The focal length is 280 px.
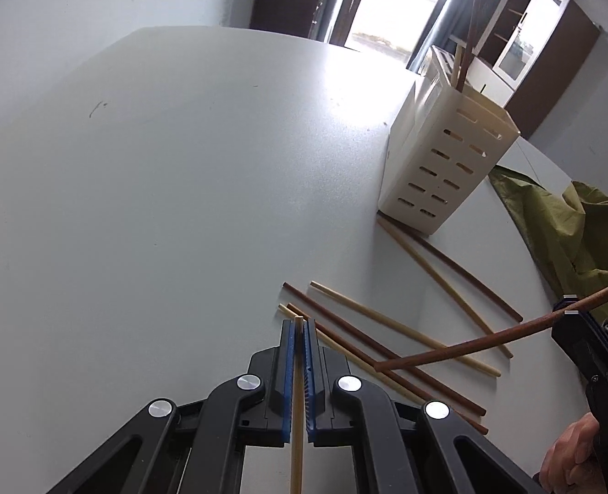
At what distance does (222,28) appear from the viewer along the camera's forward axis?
22.98 inches

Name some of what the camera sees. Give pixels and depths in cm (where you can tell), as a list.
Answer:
- cream slotted utensil holder [444,151]: 23.9 cm
- light bamboo chopstick [295,463]
- white table [133,233]: 23.9 cm
- olive-green cloth [577,242]

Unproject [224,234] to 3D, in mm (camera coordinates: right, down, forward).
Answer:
(-76, -12, 263)

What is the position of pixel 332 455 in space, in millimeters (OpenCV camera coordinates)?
(24, 167, 181)

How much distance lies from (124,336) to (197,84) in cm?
41.1

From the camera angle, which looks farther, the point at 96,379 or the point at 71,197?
the point at 71,197

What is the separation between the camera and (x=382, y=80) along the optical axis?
55.2 cm

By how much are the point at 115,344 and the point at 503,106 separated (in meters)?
2.47

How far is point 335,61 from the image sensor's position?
553mm

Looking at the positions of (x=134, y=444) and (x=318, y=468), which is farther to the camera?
(x=318, y=468)

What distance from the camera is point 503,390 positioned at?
0.24m

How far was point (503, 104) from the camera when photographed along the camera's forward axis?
5.084 feet

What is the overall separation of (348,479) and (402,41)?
339.9 cm

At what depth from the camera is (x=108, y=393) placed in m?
0.16

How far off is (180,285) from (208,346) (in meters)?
0.06

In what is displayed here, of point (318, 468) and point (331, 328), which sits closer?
point (318, 468)

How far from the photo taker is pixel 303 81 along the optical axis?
0.46 meters

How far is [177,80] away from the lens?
0.40 metres
